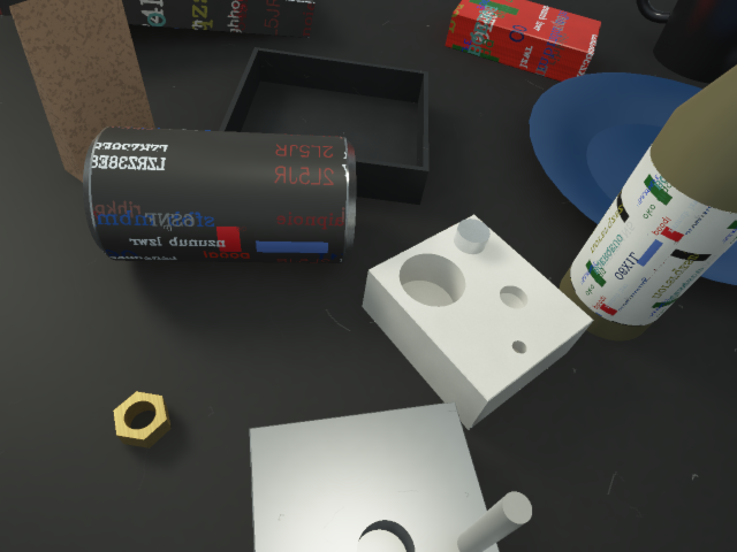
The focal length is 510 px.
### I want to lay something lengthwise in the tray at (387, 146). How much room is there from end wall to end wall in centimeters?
12.1cm.

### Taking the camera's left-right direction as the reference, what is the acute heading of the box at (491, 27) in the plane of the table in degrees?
22 deg.

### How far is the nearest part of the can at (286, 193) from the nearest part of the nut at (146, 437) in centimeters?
6.6cm.

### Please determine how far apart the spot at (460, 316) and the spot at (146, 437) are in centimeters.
14.2cm.

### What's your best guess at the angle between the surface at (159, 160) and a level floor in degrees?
18 deg.

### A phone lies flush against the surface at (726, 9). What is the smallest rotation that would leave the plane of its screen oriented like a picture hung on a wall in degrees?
3 deg.

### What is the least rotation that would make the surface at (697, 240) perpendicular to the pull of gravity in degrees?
90 deg.

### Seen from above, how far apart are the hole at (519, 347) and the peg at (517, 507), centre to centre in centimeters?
8.6cm.

